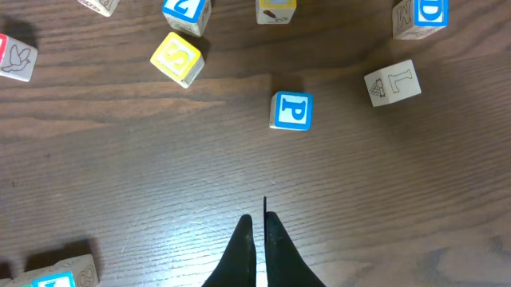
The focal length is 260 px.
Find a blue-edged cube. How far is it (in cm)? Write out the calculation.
Position in the image: (291, 104)
Edges: (290, 129), (293, 92)
Span in the image = sqrt((293 - 290)^2 + (129 - 92)^2) = 37 px
Actual span: about 3.0 cm
Distance = focal length * actual span / span in the image = 260 * 3.0 / 37 = 21.1 cm
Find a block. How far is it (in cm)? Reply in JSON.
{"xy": [419, 15], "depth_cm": 21.6}
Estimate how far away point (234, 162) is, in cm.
23.7
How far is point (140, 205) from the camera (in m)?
0.231
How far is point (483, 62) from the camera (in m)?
0.254
